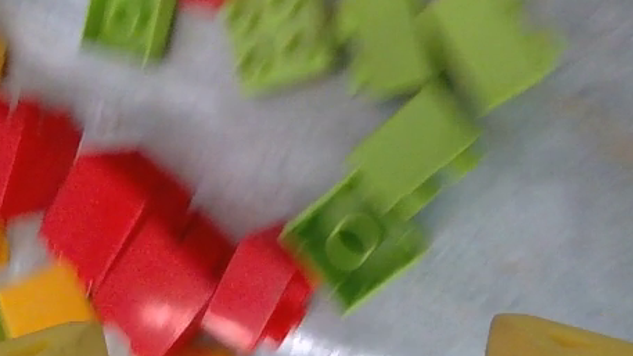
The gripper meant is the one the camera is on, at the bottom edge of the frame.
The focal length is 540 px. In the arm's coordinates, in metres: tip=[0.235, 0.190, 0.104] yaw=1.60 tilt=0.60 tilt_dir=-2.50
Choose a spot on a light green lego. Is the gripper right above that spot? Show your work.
Light green lego: pixel (353, 238)
Spot straight below the gripper: (382, 267)
Error right in the image ≈ -0.009 m
Error up in the image ≈ 0.008 m
Image right, in the arm's axes = (cos(yaw), sin(yaw)) = (cos(1.60), sin(1.60)) = (-0.029, 1.000)
Image up, in the arm's axes = (-sin(yaw), cos(yaw)) = (-1.000, -0.029)
Move = error right × image right + error up × image up = -0.009 × (-0.029, 1.000) + 0.008 × (-1.000, -0.029) = (-0.008, -0.009) m
Target = tip + move = (0.235, 0.190) + (-0.008, -0.009) = (0.227, 0.181) m
Length of the move = √((-0.008)² + (-0.009)²) = 0.012 m
Lined up (within 0.02 m)? 0.012 < 0.02, so yes
